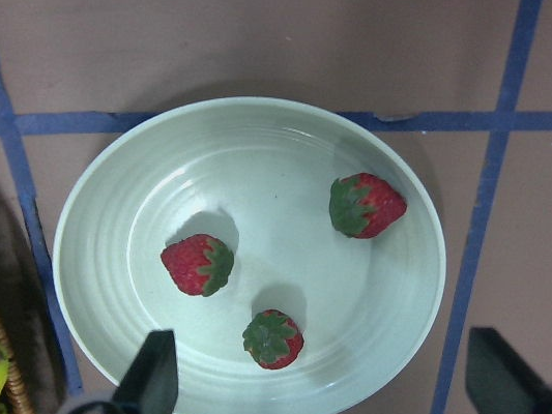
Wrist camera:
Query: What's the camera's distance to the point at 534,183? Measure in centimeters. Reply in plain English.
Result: The point at 534,183 has a depth from the camera of 25.0 cm.
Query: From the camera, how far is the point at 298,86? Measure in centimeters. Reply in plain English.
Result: The z-distance from the camera to the point at 298,86 is 22.5 cm.
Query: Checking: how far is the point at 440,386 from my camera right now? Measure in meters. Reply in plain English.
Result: From the viewpoint of this photo, the point at 440,386 is 0.312 m away.
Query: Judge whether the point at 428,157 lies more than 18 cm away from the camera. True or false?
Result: True
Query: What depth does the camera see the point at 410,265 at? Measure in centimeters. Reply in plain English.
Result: From where the picture was taken, the point at 410,265 is about 25.2 cm away.
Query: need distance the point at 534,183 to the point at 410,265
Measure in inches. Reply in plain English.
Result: A string stretched from the point at 534,183 to the point at 410,265 would measure 3.0 in.
